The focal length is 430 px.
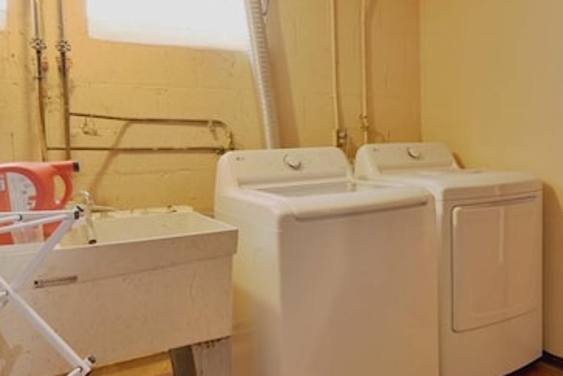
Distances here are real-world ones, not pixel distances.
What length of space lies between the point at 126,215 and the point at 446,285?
1302mm

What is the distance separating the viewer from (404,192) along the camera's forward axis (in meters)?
1.51

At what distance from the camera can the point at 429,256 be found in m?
1.58

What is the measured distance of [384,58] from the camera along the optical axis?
264 centimetres

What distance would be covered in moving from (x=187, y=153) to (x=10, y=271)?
120 cm

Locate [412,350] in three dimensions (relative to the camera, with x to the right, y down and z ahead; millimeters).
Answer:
(468, 573, 1558)

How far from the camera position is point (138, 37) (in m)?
2.04

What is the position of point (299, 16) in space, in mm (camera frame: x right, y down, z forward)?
(103, -974, 2361)

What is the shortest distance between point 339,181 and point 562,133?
1085 mm

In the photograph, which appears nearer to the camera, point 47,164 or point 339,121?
point 47,164

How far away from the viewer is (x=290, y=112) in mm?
2393

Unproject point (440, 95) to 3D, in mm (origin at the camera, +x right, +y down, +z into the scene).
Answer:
(1003, -590, 2641)

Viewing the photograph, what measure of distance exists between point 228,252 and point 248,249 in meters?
0.31

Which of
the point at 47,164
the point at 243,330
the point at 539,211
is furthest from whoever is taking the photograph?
the point at 539,211

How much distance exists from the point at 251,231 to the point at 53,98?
1112mm

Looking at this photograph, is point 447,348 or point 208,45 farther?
point 208,45

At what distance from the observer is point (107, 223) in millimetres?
1549

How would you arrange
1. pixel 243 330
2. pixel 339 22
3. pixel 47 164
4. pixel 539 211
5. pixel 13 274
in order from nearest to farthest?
pixel 13 274 < pixel 47 164 < pixel 243 330 < pixel 539 211 < pixel 339 22

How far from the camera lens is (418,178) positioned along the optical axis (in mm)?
1951

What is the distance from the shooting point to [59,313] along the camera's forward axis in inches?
42.8

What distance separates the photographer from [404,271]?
151 centimetres

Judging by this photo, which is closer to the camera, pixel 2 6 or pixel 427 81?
pixel 2 6

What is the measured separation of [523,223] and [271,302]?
1.28 metres
